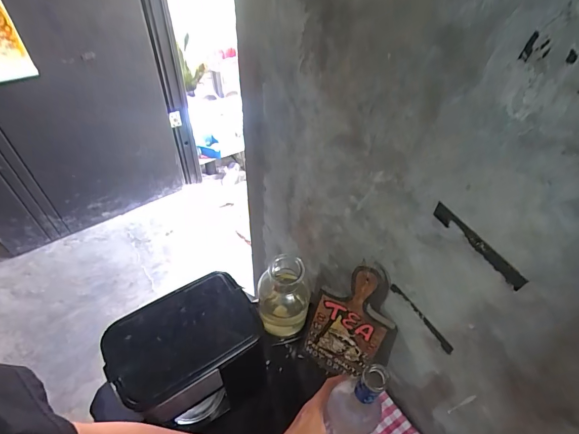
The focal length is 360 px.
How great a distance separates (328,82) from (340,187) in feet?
0.519

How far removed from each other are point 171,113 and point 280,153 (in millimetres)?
1078

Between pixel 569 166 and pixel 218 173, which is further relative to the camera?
pixel 218 173

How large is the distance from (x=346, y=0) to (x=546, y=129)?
0.275 m

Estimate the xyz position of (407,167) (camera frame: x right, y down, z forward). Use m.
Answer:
(0.147, -0.061, 0.437)

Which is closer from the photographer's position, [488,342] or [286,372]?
[488,342]

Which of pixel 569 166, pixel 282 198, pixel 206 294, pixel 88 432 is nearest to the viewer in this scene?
pixel 569 166

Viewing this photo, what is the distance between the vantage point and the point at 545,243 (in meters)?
0.311

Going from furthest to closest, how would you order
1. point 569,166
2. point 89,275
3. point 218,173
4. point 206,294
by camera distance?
1. point 218,173
2. point 89,275
3. point 206,294
4. point 569,166

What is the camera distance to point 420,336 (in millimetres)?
537

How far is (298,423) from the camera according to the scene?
50.4 cm

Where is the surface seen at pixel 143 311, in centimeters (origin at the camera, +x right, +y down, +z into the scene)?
(-20.4, 13.4, 51.1)

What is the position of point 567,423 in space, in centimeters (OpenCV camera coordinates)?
(29.7, 22.0, 35.6)

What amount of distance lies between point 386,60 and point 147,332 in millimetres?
453

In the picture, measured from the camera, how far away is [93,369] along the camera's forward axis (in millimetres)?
1441

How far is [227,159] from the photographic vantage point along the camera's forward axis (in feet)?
8.833

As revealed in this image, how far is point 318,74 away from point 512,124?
1.004 ft

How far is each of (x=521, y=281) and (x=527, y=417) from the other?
0.632 ft

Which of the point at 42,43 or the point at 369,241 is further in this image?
the point at 42,43

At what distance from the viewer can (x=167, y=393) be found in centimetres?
44.8

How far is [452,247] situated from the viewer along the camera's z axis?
0.412 m

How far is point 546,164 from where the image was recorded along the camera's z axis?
28.8cm

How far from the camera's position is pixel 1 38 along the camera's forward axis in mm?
1086
